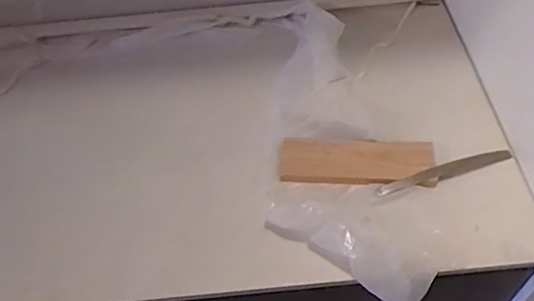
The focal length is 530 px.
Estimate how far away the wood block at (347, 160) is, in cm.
79.6
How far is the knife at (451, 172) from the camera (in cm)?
79.2
